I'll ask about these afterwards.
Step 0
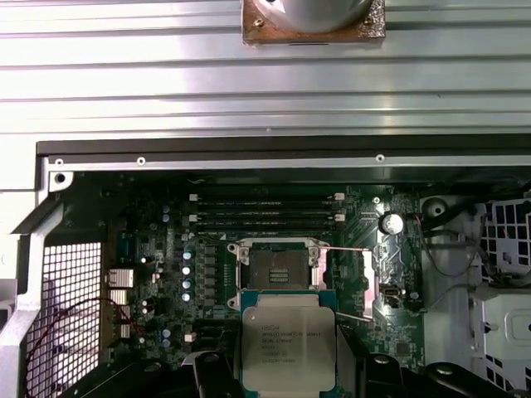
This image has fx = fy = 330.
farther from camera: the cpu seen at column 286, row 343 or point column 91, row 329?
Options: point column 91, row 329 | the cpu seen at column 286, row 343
point column 91, row 329

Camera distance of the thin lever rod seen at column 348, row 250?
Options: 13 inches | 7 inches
13 inches

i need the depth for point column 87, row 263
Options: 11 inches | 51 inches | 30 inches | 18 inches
11 inches

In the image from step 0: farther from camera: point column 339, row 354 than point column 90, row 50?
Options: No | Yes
No

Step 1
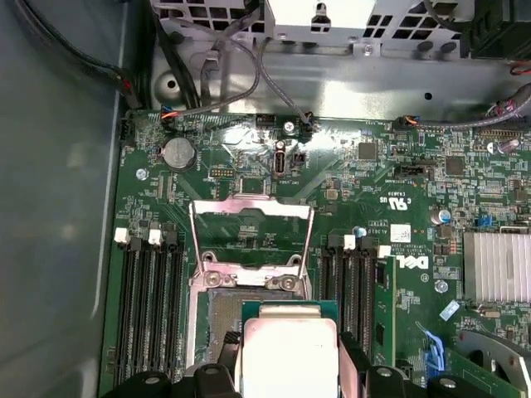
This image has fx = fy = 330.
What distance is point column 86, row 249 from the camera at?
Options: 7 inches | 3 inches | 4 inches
7 inches

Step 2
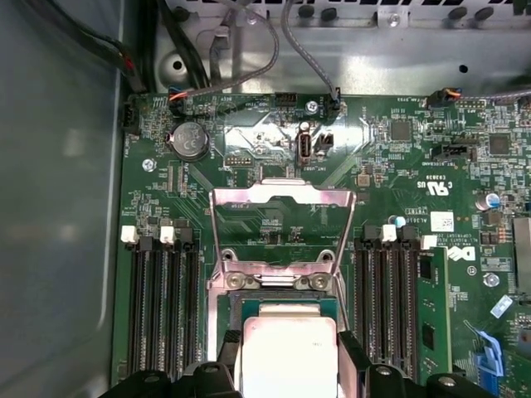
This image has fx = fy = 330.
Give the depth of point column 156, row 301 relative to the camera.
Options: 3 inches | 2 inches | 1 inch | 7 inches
7 inches

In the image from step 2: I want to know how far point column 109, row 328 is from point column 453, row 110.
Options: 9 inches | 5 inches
9 inches

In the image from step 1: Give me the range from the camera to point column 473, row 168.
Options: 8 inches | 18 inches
8 inches

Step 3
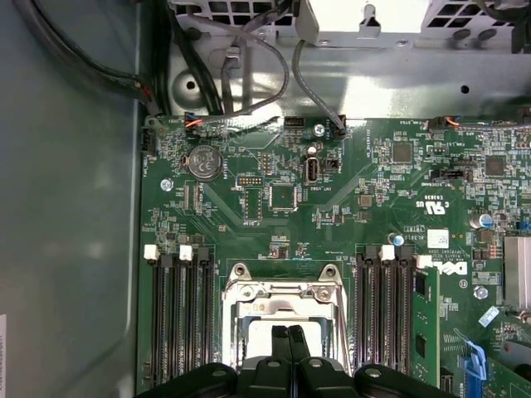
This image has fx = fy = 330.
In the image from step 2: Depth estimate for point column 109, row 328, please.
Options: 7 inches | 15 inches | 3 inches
7 inches

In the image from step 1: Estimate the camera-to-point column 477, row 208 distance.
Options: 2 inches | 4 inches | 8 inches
8 inches

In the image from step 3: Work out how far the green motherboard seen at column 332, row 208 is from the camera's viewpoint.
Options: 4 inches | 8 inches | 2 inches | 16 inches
8 inches

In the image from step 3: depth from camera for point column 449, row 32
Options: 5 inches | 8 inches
8 inches

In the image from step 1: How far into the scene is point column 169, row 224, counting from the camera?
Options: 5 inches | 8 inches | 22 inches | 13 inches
8 inches

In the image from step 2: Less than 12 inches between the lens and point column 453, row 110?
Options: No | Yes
Yes

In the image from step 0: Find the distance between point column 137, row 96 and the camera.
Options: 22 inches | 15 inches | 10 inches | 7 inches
15 inches

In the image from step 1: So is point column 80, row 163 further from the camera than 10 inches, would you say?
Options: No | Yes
No

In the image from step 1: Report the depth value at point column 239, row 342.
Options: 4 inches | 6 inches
6 inches

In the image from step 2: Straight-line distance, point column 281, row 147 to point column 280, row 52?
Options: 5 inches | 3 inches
3 inches

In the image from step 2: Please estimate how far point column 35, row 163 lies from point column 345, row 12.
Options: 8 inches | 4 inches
8 inches

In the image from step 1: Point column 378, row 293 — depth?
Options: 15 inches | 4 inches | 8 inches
8 inches

